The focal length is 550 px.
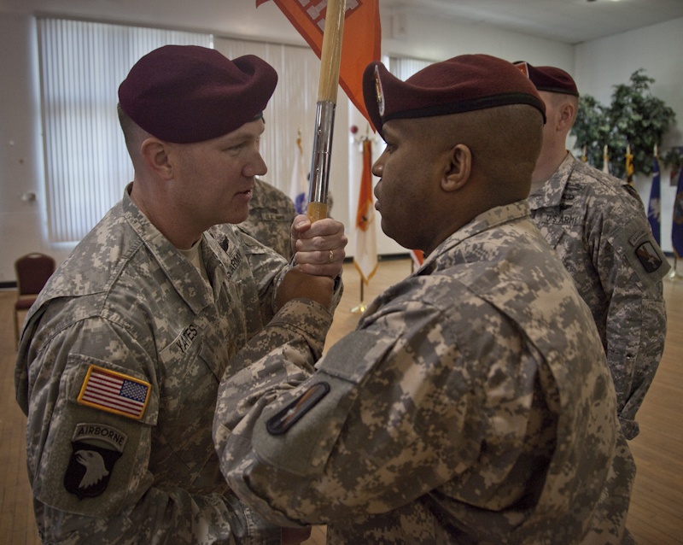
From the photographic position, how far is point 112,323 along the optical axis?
1011 mm

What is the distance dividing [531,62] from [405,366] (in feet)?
40.3

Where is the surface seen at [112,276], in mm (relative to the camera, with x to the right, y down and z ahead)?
(-450, 8, 1085)

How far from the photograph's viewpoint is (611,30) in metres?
11.4

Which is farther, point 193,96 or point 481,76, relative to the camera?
point 193,96

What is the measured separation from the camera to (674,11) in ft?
33.1

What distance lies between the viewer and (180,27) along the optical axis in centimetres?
853

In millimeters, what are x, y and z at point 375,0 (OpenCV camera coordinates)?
(99, -799, 1624)

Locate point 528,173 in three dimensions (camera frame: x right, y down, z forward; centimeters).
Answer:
(34, -18, 102)

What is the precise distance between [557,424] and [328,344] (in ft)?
14.5

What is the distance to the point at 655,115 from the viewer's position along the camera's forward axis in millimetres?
10344

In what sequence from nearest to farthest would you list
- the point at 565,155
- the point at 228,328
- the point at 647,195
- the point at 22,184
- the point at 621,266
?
the point at 228,328, the point at 621,266, the point at 565,155, the point at 22,184, the point at 647,195

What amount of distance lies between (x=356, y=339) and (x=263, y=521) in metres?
0.55

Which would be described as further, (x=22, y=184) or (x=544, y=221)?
(x=22, y=184)

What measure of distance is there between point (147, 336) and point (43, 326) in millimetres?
186

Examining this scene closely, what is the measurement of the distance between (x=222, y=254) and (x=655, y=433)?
10.6 feet

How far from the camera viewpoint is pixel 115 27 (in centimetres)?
811

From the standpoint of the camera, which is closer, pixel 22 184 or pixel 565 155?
pixel 565 155

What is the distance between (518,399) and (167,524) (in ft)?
2.29

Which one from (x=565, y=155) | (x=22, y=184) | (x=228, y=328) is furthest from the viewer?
(x=22, y=184)

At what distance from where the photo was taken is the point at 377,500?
0.83 meters

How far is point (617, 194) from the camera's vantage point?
2.20 m

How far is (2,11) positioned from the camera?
7523 mm
